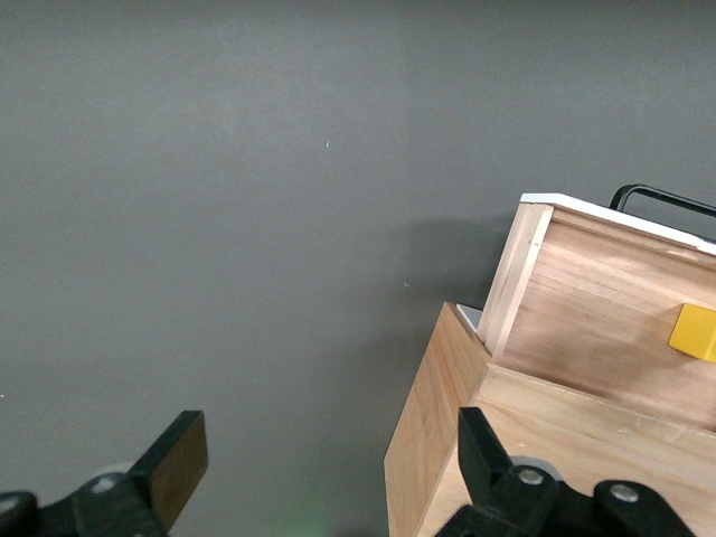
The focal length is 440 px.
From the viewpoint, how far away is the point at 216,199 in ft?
1.821

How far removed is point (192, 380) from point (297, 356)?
155mm

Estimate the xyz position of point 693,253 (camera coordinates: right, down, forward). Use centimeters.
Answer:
(30.6, -1.8, 39.6)

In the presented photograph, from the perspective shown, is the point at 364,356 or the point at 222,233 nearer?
the point at 222,233

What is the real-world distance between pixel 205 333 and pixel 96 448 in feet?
0.837

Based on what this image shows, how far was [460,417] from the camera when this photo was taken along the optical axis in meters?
0.145

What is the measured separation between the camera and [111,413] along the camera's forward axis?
0.627 m

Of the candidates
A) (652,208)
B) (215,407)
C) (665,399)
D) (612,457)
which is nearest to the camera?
(612,457)

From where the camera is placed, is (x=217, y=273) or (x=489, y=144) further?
(x=217, y=273)

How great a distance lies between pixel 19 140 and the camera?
0.540 m

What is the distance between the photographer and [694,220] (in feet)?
1.825

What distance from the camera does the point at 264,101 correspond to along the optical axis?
0.528 metres

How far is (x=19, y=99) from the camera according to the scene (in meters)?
0.529

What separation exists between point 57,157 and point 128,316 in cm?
22.1

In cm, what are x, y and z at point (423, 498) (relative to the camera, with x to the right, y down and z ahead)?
(6.1, 22.3, 42.8)

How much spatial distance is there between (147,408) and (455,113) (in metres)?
0.588

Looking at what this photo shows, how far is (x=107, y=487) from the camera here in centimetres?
10.5

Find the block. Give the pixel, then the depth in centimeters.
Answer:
(693, 332), 42.4 centimeters
